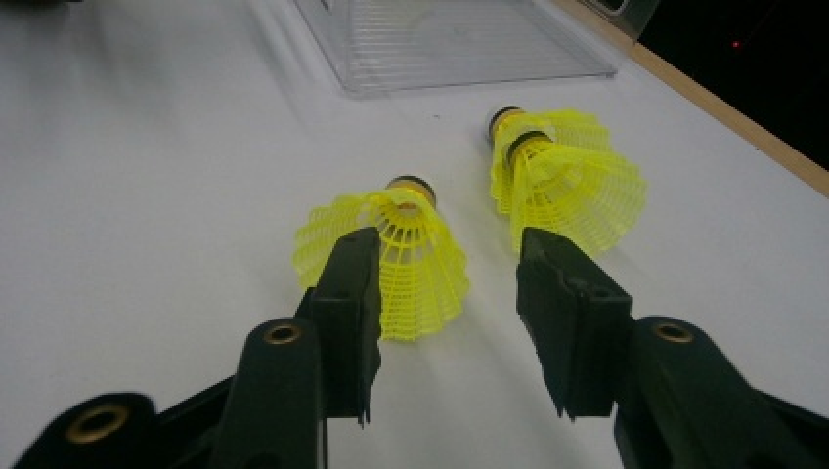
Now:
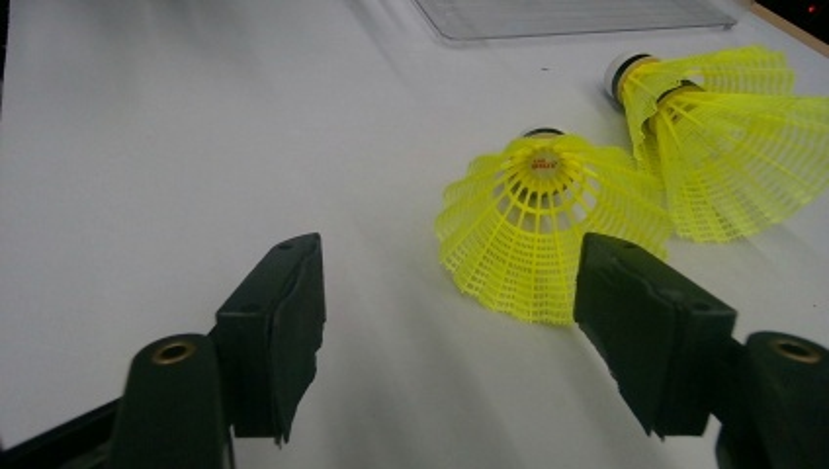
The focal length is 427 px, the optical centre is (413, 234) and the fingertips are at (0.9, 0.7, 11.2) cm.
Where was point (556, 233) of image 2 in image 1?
[412, 264]
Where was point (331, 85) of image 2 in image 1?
[238, 135]
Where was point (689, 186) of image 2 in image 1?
[536, 219]
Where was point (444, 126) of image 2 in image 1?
[336, 171]
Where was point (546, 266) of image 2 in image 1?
[401, 292]
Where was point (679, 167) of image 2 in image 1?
[526, 204]
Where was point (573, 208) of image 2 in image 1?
[426, 243]
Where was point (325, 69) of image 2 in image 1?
[235, 120]
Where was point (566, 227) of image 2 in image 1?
[420, 259]
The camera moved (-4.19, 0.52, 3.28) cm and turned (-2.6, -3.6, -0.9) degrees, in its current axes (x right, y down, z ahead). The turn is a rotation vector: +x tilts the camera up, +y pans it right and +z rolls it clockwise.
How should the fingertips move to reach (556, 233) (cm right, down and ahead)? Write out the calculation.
Match in image 1: (412, 264)
Lens distortion: small
With the camera's turn undone = (412, 264) rotated by (2.6, 3.6, 0.9) degrees = (439, 245)
Disparity in x = 439 - 556 = -117 px
Pixels from centre = 439 - 413 = 26 px
Depth = (focal length × move right - pixels from centre × move ahead) / disparity = (427 × (-4.19) - 26 × 3.28) / (-117) = (-1789.13 - 85.28) / (-117) = -1874.41 / (-117) = 16.0 cm
Right of the camera = (x - centre x) × depth / focal length = (556 - 413) × 16.0 / 427 = 5.4 cm
Down from the camera = (y - centre y) × depth / focal length = (233 - 234) × 16.0 / 427 = 0.0 cm
From the fingertips = (right, down, depth) - fingertips = (5.4, 0.0, 16.0) - (0.9, 0.7, 11.2) = (4.5, -0.7, 4.8) cm
Between the fingers? no
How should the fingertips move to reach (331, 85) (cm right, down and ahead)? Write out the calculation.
Match in image 1: (238, 135)
Lens distortion: small
With the camera's turn undone = (238, 135) rotated by (2.6, 3.6, 0.9) degrees = (268, 114)
Disparity in x = 268 - 331 = -63 px
Pixels from centre = 268 - 413 = -145 px
Depth = (focal length × move right - pixels from centre × move ahead) / disparity = (427 × (-4.19) - (-145) × 3.28) / (-63) = (-1789.13 - (-475.6)) / (-63) = -1313.53 / (-63) = 20.8 cm
Right of the camera = (x - centre x) × depth / focal length = (331 - 413) × 20.8 / 427 = -4.0 cm
Down from the camera = (y - centre y) × depth / focal length = (85 - 234) × 20.8 / 427 = -7.3 cm
From the fingertips = (right, down, depth) - fingertips = (-4.0, -7.3, 20.8) - (0.9, 0.7, 11.2) = (-4.9, -8.0, 9.6) cm
Between the fingers? no
